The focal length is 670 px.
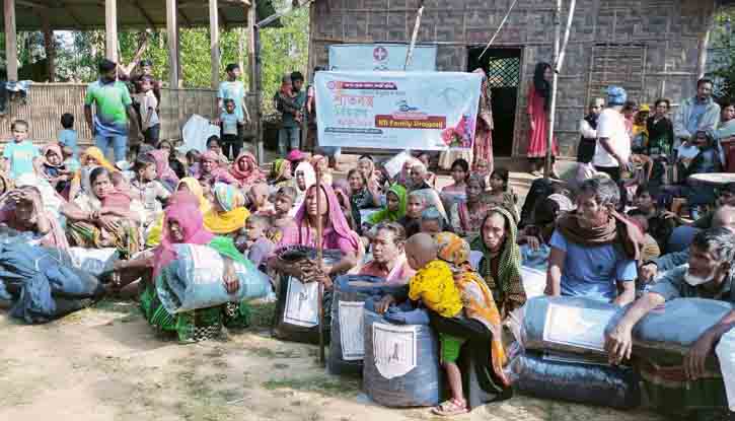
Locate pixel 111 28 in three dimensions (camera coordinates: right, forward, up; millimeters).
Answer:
(-3827, 9961, 2707)

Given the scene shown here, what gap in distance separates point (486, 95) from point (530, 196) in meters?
4.46

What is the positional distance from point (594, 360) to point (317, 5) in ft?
31.7

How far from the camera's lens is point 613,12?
10922 millimetres

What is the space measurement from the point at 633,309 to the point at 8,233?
446 centimetres

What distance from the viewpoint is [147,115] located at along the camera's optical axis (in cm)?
1000

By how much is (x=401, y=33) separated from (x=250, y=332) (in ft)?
26.7

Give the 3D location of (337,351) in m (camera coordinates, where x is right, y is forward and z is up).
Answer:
(-0.17, 3.74, -0.79)

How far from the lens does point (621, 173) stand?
660 centimetres

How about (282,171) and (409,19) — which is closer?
(282,171)

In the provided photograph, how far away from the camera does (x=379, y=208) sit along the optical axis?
7.05m

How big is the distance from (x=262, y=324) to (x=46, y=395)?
1516 millimetres

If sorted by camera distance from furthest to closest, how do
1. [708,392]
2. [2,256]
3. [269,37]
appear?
[269,37] → [2,256] → [708,392]

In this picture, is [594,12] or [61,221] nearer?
[61,221]

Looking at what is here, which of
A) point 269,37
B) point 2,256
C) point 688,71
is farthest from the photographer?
point 269,37

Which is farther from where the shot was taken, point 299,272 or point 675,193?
point 675,193

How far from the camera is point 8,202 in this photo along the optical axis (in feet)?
16.8

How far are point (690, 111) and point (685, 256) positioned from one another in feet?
17.1

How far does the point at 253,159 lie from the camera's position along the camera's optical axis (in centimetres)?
802

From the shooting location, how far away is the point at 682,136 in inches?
355

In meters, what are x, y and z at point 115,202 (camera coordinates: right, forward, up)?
(-2.20, 5.82, 0.07)

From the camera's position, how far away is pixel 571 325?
131 inches

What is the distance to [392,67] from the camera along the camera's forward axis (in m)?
11.6
